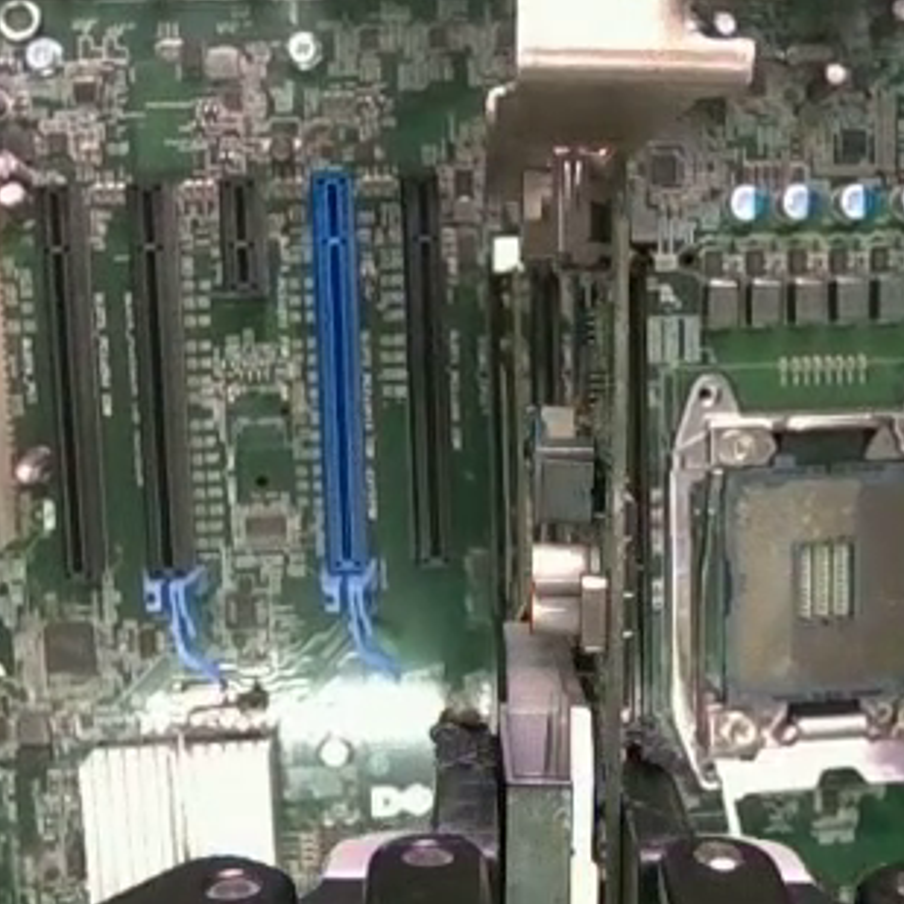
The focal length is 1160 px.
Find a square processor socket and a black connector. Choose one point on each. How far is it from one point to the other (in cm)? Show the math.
Square processor socket: at (832, 571), depth ≈ 28.3 cm
Black connector: at (419, 373), depth ≈ 26.9 cm
Gap across the image ≈ 11.1 cm
Depth gap = 28.3 - 26.9 = 1.4 cm
Total distance = sqrt(gap across the image^2 + depth gap^2) = sqrt(11.1^2 + 1.4^2) = 11.2 cm
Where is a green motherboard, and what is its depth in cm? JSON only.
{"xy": [241, 659], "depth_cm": 27.4}
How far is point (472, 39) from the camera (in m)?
0.266
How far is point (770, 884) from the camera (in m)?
0.103
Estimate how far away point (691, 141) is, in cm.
27.2
